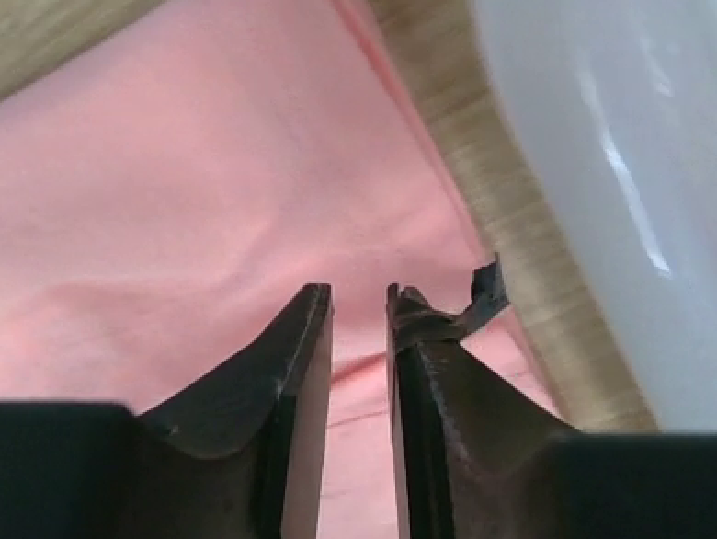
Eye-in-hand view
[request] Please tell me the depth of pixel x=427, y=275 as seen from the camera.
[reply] 19.6 centimetres
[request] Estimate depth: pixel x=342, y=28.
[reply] 17.0 centimetres
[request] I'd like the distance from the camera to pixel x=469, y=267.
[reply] 19.4 centimetres
